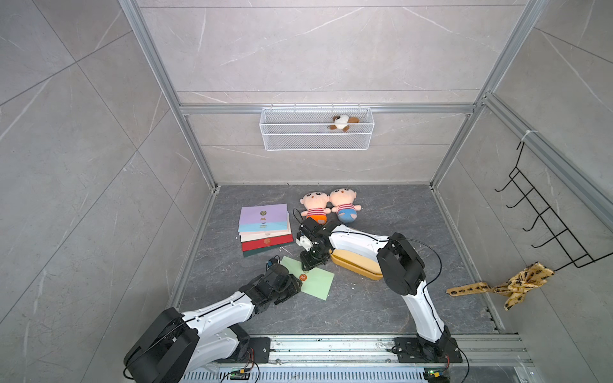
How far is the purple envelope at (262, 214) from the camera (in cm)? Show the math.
Opposite edges: (239, 215), (286, 212)
True size ≈ 22.3 cm
Size in the image = sqrt((286 - 239)^2 + (215 - 212)^2) = 47 px
Focal length ≈ 230 px
Distance = focal length * true size / size in the image = 230 * 22.3 / 47 = 109.1 cm
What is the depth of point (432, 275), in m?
0.92
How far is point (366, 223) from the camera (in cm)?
106.8
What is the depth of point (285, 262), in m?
0.95
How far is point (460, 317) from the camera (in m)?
0.82
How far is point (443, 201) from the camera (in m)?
1.22
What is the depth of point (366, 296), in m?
0.86
